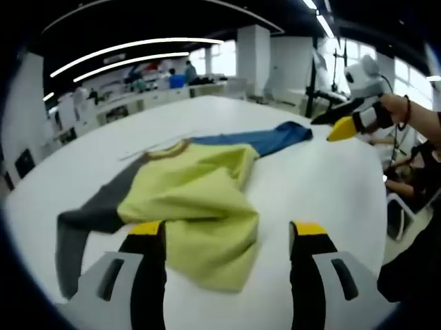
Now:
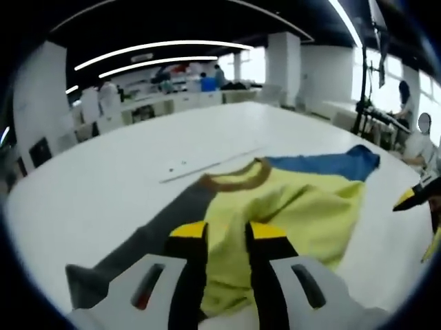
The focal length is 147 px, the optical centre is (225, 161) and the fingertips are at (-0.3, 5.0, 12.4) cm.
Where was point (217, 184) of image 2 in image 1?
[151, 157]
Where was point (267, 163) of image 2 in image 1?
[190, 141]
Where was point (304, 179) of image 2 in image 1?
[214, 149]
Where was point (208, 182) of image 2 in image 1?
[146, 156]
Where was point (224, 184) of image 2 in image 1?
[155, 156]
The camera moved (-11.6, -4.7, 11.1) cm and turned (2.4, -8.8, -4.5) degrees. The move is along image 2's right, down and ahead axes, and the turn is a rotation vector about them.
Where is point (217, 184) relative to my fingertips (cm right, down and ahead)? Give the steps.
Same point in image 1: (151, 157)
Lens distortion: too large to triangulate
Estimated depth ≈ 23.6 cm
Right of the camera ≈ -1.4 cm
Down from the camera ≈ 3.8 cm
From the fingertips = (right, down, depth) - fingertips = (-1.4, 3.8, 23.6) - (-0.3, 5.0, 12.4) = (-1.1, -1.2, 11.2) cm
Would closing now pinch that exact spot? no
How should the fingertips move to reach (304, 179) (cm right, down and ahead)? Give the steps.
Same point in image 1: (214, 149)
Lens distortion: too large to triangulate
Estimated depth ≈ 23.4 cm
Right of the camera ≈ 14.2 cm
Down from the camera ≈ 3.3 cm
From the fingertips = (right, down, depth) - fingertips = (14.2, 3.3, 23.4) - (-0.3, 5.0, 12.4) = (14.5, -1.7, 11.0) cm
Would closing now pinch that exact spot? no
